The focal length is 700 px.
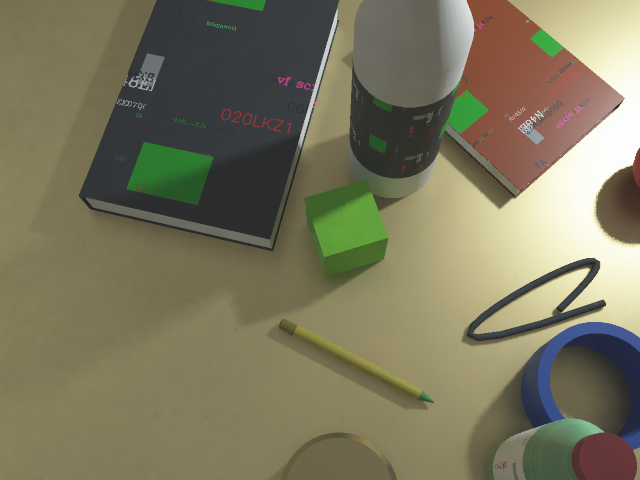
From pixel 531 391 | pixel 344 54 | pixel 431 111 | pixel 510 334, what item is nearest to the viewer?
pixel 431 111

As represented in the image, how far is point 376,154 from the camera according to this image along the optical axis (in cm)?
53.6

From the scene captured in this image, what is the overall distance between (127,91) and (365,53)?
26.5 centimetres

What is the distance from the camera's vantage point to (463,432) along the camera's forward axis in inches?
21.03

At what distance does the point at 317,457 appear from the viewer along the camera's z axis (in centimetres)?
49.6

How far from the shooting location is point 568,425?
1.350 feet

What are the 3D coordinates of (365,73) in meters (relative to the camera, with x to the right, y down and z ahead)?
(0.030, -0.108, 0.452)

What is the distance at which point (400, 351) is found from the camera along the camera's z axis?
1.826 feet

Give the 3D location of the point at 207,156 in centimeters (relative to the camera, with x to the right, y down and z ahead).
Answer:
(-9.5, -7.1, 58.7)

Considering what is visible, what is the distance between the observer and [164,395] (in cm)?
54.8

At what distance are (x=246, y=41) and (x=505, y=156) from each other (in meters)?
0.25

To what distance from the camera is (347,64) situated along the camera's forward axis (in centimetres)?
65.1

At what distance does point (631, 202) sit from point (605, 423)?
0.19 m

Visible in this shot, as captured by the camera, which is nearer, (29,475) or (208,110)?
(29,475)

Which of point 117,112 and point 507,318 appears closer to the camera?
point 507,318

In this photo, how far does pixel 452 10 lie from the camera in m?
0.41

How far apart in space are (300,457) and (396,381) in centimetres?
9.6

